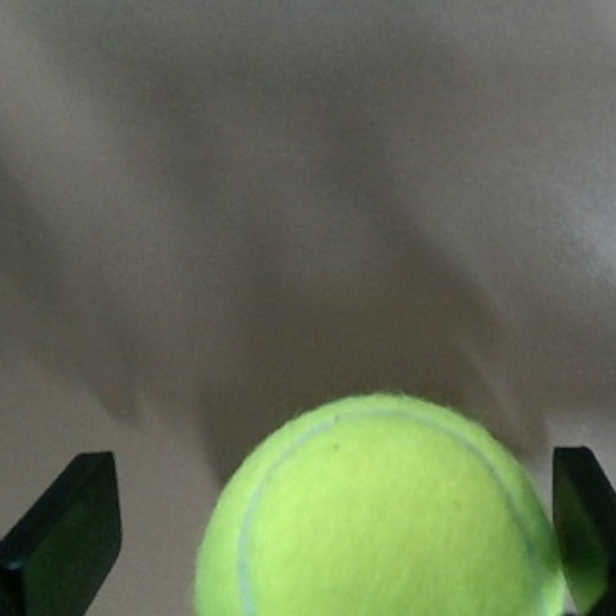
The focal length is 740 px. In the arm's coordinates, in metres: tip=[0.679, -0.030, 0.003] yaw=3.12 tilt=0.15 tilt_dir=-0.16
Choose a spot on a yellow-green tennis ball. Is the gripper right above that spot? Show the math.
Yellow-green tennis ball: at (381, 540)
Going straight down, the gripper lands at: (336, 479)
Offset right in the image ≈ 0.015 m
Offset up in the image ≈ 0.005 m (measured in the arm's xy plane; from this camera angle, the point appears below the landing spot)
Image right, in the arm's axes = (cos(yaw), sin(yaw)) = (cos(3.12), sin(3.12)) = (-1.000, 0.022)
Image up, in the arm's axes = (-sin(yaw), cos(yaw)) = (-0.022, -1.000)
Move = offset right * image right + offset up * image up = 0.015 * (-1.000, 0.022) + 0.005 * (-0.022, -1.000) = (-0.015, -0.005) m
Goal = tip + move = (0.679, -0.030) + (-0.015, -0.005) = (0.664, -0.035) m
Length of the move = sqrt((-0.015)^2 + (-0.005)^2) = 0.016 m
Lined up (within 0.02 m)? 0.016 < 0.02, so yes
